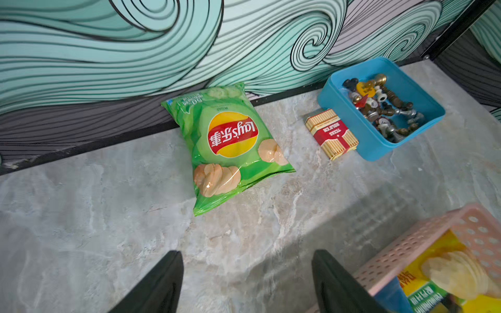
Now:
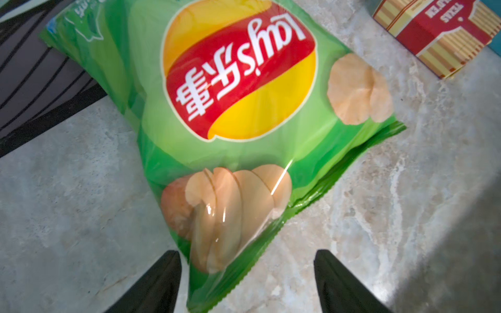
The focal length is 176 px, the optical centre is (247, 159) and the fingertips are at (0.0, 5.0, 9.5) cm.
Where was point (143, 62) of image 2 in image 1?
[202, 125]
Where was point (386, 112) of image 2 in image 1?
[283, 161]
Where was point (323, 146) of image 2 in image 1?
[254, 166]
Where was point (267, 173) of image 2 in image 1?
[232, 168]
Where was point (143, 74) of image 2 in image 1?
[201, 129]
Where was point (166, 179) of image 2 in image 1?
[199, 163]
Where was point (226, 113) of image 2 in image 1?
[224, 147]
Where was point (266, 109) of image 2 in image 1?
[237, 149]
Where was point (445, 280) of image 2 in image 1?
[308, 248]
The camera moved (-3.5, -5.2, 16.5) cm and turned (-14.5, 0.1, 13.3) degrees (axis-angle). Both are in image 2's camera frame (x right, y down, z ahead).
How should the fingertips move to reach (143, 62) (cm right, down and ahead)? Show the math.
In image 1: (202, 125)
Lens distortion: small
Corrected for the turn = (202, 125) rotated by (14.5, -0.1, -13.3) degrees = (186, 88)
Parallax in x = 186 − 143 = 43 px
Pixels from centre = 186 − 247 = -61 px
Depth = (focal length × move right − pixels from centre × move ahead) ÷ parallax = (176 × (-3.5) − (-61) × 16.5) ÷ 43 = (-616 − (-1006.5)) ÷ 43 = 390.5 ÷ 43 = 9.1 cm
Right of the camera ≈ -5.4 cm
Down from the camera ≈ -4.7 cm
From the fingertips = (right, down, depth) − fingertips = (-5.4, -4.7, 9.1) − (0.0, 5.0, 9.5) = (-5.4, -9.7, -0.4) cm
If I closed now, would that point be between the fingertips? no
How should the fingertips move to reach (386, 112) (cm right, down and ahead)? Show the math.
In image 1: (283, 161)
Lens distortion: small
Corrected for the turn = (283, 161) rotated by (14.5, -0.1, -13.3) degrees = (278, 107)
Parallax in x = 278 − 386 = -108 px
Pixels from centre = 278 − 247 = 31 px
Depth = (focal length × move right − pixels from centre × move ahead) ÷ parallax = (176 × (-3.5) − 31 × 16.5) ÷ (-108) = (-616 − 511.5) ÷ (-108) = -1127.5 ÷ (-108) = 10.4 cm
Right of the camera = (x − centre x) × depth ÷ focal length = (386 − 247) × 10.4 ÷ 176 = 8.2 cm
Down from the camera = (y − centre y) × depth ÷ focal length = (112 − 159) × 10.4 ÷ 176 = -2.8 cm
From the fingertips = (right, down, depth) − fingertips = (8.2, -2.8, 10.4) − (0.0, 5.0, 9.5) = (8.2, -7.8, 0.9) cm
If I closed now, would that point be between the fingertips? no
